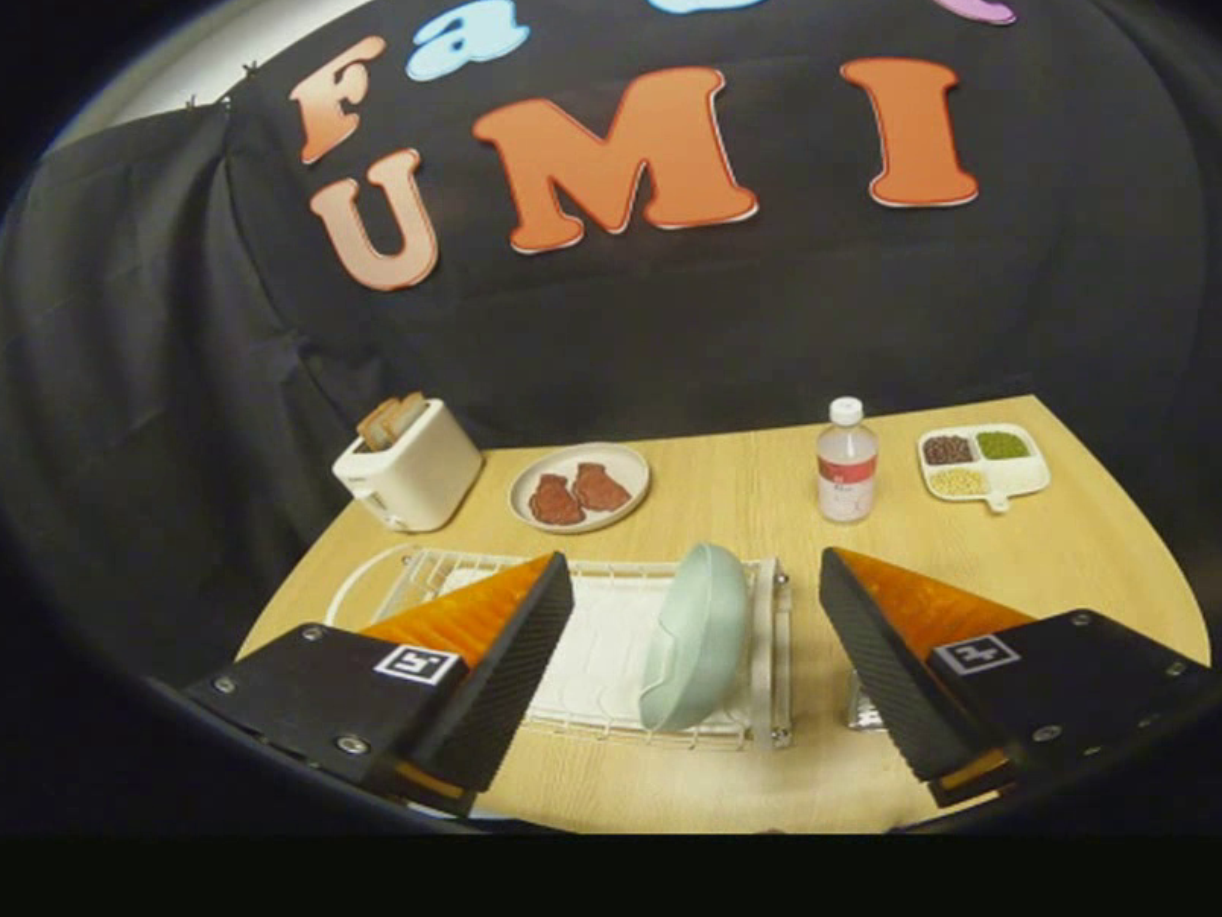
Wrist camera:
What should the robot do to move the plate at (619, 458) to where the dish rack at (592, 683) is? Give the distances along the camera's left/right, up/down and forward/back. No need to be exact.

0 in left, then 7 in down, then 12 in back.

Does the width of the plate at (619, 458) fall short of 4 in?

No.

